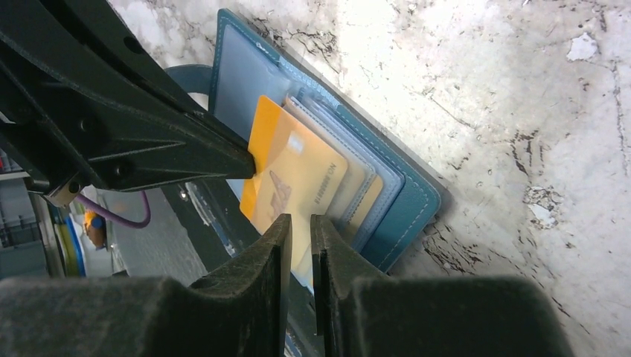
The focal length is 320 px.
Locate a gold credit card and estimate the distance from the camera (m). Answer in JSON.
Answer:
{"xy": [298, 171], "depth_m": 0.153}

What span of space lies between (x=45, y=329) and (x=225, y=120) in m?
0.187

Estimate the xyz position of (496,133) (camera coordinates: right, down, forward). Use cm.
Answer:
(5.5, -1.5, 9.9)

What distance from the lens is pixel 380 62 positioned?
0.124 m

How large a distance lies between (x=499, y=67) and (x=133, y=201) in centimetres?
50.3

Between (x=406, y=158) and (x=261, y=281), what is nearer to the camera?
(x=261, y=281)

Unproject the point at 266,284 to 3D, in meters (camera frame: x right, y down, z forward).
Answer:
(-0.012, 0.024, 0.075)

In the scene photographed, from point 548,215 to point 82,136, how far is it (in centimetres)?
19.1

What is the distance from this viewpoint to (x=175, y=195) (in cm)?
32.5

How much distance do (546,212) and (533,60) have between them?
0.142ft

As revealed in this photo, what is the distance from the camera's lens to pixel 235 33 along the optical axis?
0.178 metres

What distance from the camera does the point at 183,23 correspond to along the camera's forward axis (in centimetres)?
24.2

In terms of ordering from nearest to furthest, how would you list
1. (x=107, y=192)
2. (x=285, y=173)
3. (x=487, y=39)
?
(x=487, y=39) → (x=285, y=173) → (x=107, y=192)

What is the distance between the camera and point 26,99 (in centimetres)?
13.3

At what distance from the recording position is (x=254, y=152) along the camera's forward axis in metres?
0.168

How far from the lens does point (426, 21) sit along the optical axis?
0.107m

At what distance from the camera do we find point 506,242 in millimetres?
103

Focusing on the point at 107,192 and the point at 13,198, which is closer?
the point at 107,192
